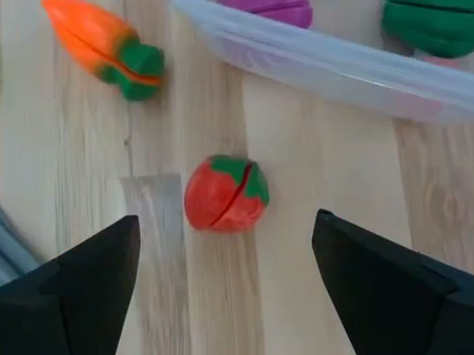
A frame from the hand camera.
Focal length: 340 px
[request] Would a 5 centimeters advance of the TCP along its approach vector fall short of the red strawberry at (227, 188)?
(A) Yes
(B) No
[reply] A
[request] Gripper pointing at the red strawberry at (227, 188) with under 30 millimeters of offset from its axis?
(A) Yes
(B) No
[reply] A
